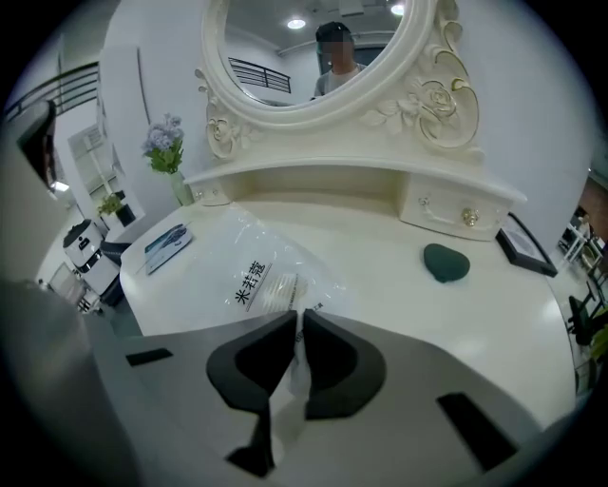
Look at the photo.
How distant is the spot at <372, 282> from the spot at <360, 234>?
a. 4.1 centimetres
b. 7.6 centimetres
b
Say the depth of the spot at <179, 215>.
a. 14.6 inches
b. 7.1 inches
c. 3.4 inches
a
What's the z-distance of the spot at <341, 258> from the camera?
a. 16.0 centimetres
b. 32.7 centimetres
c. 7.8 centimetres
a
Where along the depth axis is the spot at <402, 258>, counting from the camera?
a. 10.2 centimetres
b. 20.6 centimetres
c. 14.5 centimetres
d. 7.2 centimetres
c
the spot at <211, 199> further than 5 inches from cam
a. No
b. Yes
b
